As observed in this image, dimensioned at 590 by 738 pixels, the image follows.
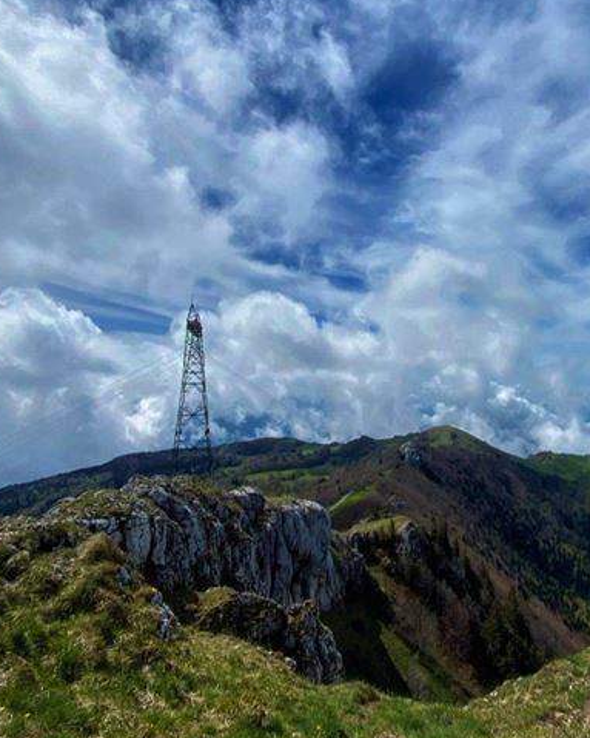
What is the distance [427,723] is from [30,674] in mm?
12963

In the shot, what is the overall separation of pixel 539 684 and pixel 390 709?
14379 mm

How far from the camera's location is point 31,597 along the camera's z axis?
25930 millimetres

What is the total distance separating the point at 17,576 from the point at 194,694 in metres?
11.5

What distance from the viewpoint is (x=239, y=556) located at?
255 feet

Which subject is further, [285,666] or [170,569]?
[170,569]

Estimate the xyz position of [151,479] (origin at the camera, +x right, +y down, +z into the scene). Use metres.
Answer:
(-14.32, 11.65, 65.16)

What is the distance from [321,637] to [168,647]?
3246 centimetres

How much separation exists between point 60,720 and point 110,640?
5.69 metres

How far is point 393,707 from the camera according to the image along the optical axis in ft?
74.9

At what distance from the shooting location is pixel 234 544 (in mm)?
77030

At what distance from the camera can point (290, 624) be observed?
4642 centimetres

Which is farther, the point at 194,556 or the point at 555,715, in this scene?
the point at 194,556

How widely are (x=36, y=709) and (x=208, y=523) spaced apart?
51.6 metres

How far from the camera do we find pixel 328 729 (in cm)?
1942

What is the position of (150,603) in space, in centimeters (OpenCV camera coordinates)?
(-631, 1067, 2884)

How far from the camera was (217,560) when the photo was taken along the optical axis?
225ft

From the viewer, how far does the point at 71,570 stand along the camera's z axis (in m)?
28.7

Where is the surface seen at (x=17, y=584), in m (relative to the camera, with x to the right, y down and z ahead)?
(-11.15, 8.92, 26.86)

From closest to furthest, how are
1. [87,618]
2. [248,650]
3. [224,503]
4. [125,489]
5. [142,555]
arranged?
[87,618] → [248,650] → [142,555] → [125,489] → [224,503]

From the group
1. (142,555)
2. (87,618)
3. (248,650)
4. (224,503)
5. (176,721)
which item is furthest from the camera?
(224,503)

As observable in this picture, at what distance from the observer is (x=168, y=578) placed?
51354 millimetres

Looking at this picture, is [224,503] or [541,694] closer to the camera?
[541,694]
